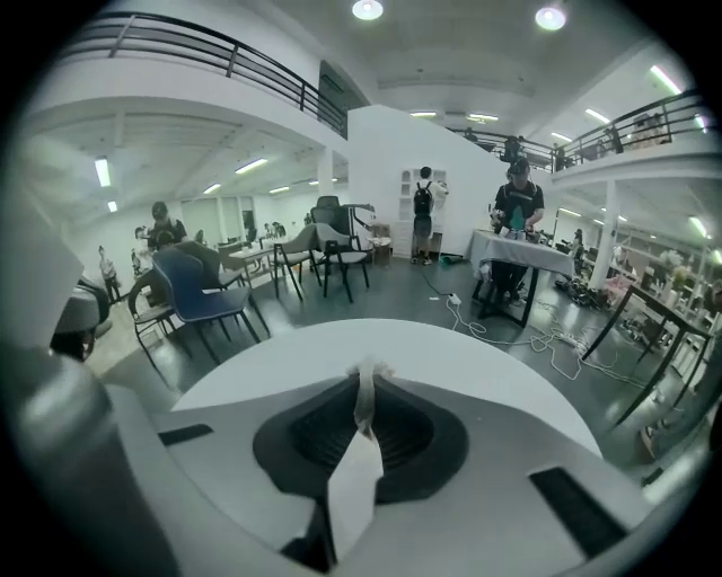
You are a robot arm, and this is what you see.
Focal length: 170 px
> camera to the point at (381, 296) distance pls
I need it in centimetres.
The point at (381, 296) sits about 194.6 cm away.
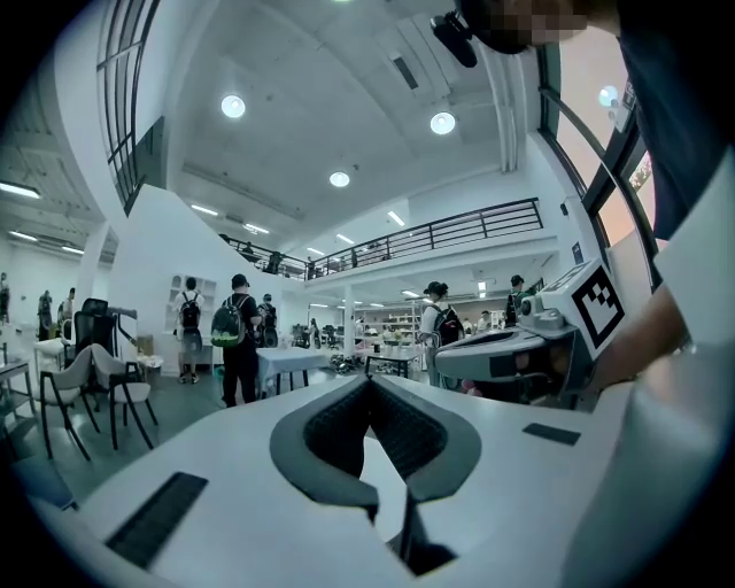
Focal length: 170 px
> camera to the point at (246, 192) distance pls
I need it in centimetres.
The point at (246, 192) sits about 543.6 cm away.
